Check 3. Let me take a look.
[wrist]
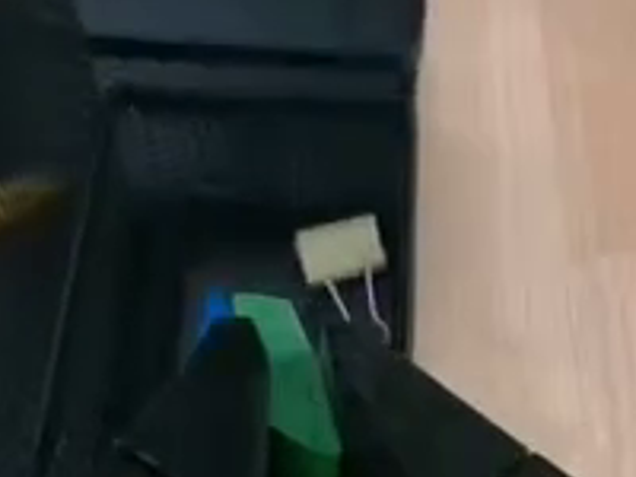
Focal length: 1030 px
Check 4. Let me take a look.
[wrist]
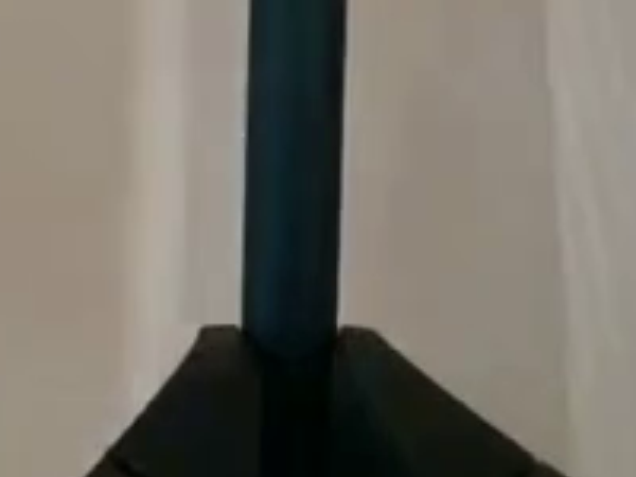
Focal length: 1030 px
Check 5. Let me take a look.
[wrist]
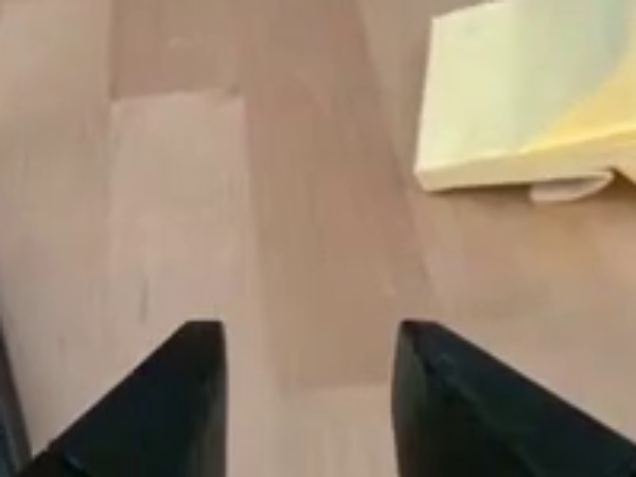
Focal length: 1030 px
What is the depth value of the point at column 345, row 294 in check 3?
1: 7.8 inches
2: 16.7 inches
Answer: 1: 7.8 inches
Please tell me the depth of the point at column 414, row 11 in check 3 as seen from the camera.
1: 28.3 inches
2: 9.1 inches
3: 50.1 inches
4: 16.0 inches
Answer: 2: 9.1 inches
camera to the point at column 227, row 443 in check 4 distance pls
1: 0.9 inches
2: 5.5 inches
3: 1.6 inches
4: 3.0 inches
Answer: 4: 3.0 inches
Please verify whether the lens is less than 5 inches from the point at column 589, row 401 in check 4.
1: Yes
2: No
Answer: 2: No
